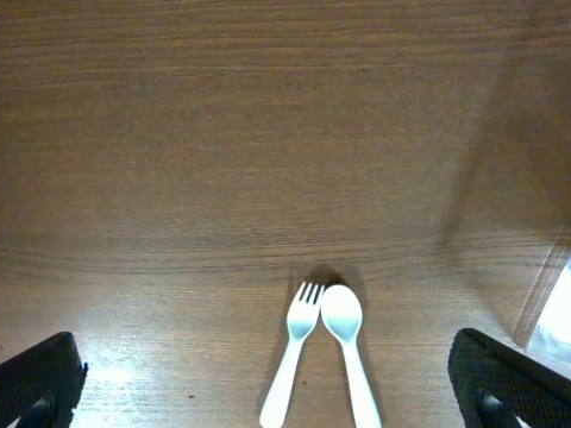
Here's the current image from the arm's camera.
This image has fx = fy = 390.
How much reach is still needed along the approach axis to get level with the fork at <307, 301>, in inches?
7.6 inches.

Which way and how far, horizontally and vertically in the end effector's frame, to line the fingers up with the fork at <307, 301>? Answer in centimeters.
3.1 centimeters right, 13.9 centimeters down.

